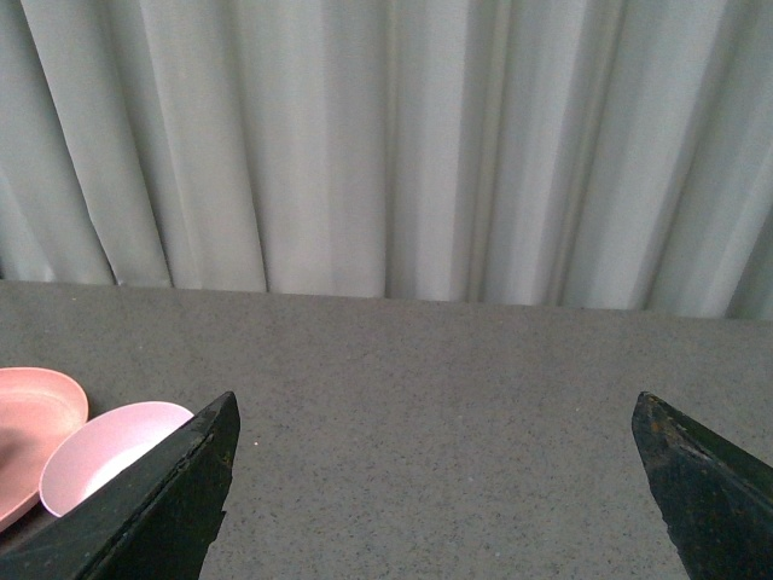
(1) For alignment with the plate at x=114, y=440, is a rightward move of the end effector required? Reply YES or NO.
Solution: NO
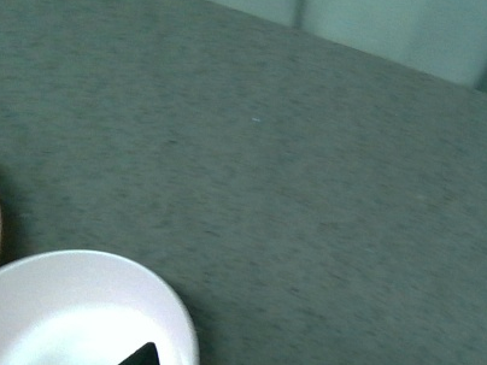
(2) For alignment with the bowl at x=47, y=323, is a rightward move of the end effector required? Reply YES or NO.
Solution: NO
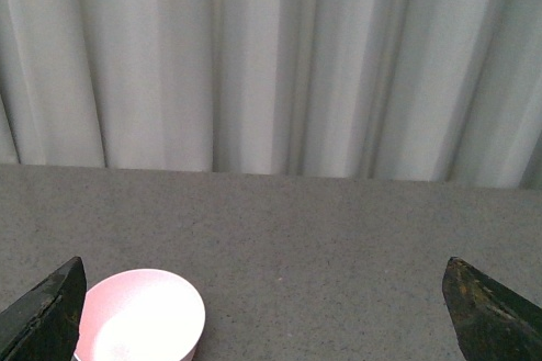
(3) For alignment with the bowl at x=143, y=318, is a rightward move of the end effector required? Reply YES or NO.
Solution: NO
